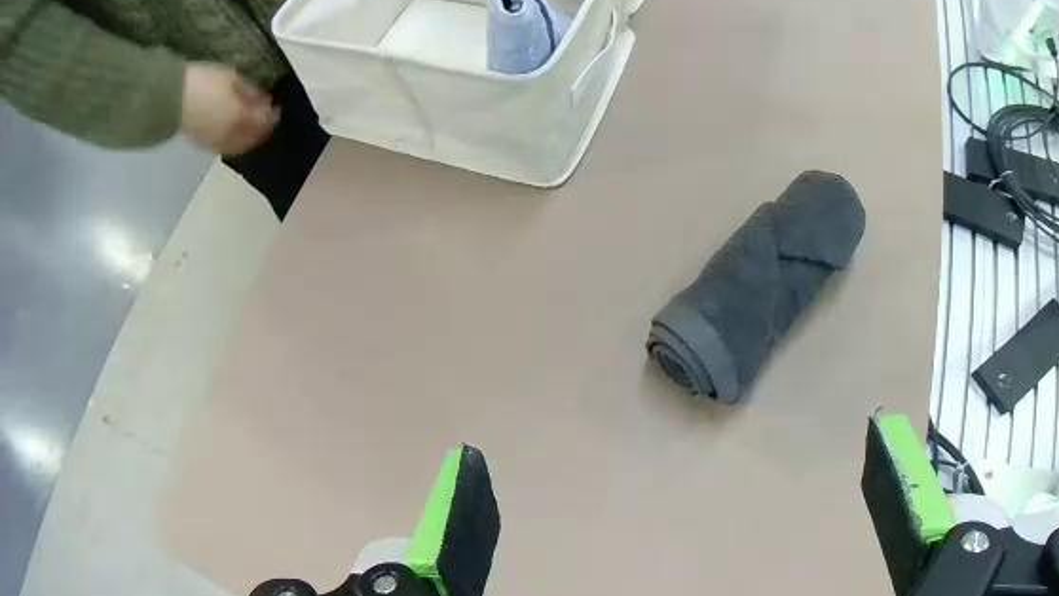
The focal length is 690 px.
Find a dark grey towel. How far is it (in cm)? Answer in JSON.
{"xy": [714, 335], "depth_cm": 45.7}
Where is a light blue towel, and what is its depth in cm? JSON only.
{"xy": [528, 27], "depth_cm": 46.5}
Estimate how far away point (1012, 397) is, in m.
0.62
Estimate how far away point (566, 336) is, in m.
0.55
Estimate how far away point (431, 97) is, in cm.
54.6
